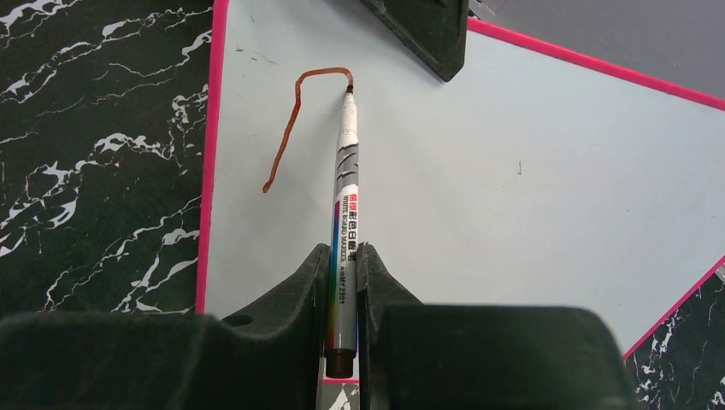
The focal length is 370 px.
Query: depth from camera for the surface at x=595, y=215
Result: approx. 26.4 centimeters
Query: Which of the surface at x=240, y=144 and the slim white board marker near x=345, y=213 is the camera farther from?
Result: the surface at x=240, y=144
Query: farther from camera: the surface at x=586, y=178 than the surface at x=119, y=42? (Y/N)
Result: N
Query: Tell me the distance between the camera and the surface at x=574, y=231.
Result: approx. 26.9 centimeters
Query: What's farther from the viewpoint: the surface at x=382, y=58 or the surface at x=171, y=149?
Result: the surface at x=171, y=149
